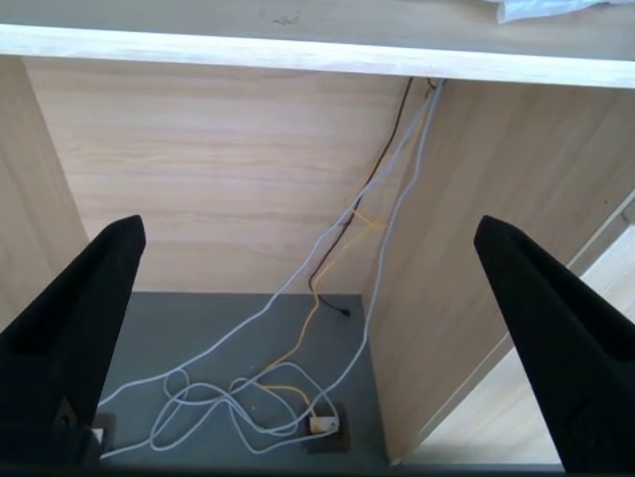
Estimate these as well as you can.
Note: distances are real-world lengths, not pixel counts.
Q: How much is the distance from the spot at pixel column 124, row 402 to the spot at pixel column 602, row 24?
A: 114.4 centimeters
Q: Camera-to-spot at pixel column 602, row 24 range?
A: 31.1 centimeters
Q: how far away is the spot at pixel column 308, row 452 from the camera in this shot
A: 107.2 centimeters
Q: Depth reading at the spot at pixel column 124, row 402?
A: 107.8 centimeters
Q: Estimate how far from the lens the spot at pixel column 483, row 56 is.
A: 26.5 centimeters
Q: How much is the distance from the spot at pixel column 303, row 250 to the spot at pixel column 548, row 159?
A: 71.1 centimeters
Q: Okay, how far behind the spot at pixel column 548, row 159 does the spot at pixel column 320, row 159 sit?
A: 41.5 centimeters
